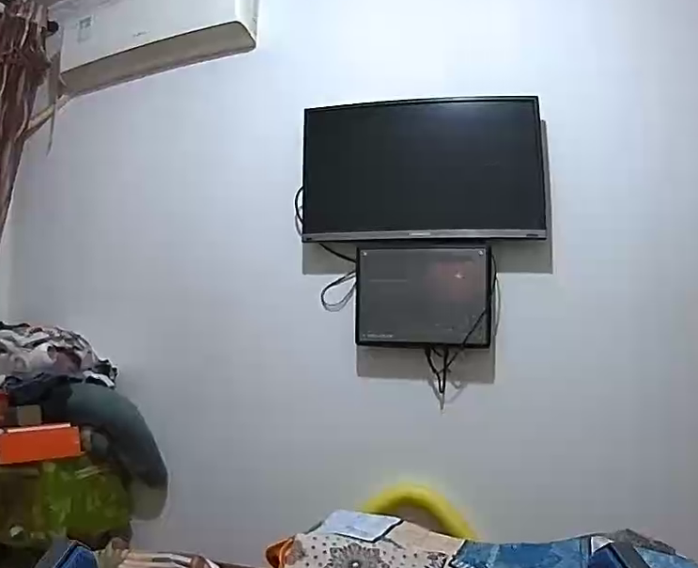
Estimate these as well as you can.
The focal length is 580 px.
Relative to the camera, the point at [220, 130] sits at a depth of 198 cm.
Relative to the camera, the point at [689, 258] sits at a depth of 153 cm.
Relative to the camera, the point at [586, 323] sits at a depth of 160 cm.
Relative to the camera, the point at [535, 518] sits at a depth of 158 cm.
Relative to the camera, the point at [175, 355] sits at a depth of 193 cm.
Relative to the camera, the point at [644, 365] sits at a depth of 154 cm.
